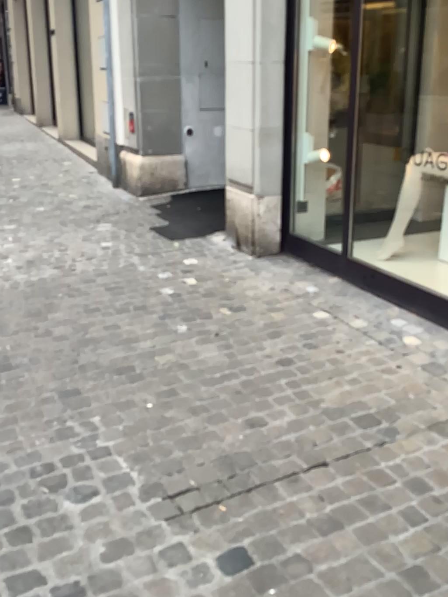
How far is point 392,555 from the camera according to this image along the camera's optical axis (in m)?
1.99

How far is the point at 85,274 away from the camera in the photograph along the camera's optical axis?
178 inches

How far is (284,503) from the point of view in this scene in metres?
2.24

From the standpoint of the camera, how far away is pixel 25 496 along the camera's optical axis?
91.7 inches

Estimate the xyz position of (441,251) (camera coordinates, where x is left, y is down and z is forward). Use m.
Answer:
(-1.39, -0.30, 4.33)

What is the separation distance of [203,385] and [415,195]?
213cm

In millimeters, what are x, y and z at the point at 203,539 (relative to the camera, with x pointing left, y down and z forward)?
(61, 705, 2092)

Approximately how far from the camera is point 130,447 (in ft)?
8.46

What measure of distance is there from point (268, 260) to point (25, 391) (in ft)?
6.92

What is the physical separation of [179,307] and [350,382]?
4.15 feet

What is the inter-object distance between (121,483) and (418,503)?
97 centimetres

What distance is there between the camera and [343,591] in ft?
6.17

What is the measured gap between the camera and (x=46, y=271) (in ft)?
15.1

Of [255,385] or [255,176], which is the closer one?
[255,385]

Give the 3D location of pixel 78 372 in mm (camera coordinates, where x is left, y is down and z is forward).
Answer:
(661, 334, 3199)

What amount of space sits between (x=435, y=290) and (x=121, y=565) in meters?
2.31

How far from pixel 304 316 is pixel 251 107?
62.9 inches

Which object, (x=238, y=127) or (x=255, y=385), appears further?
(x=238, y=127)

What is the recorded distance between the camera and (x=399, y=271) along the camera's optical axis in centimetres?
405

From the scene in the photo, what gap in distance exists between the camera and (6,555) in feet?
6.80

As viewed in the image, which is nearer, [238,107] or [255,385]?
[255,385]
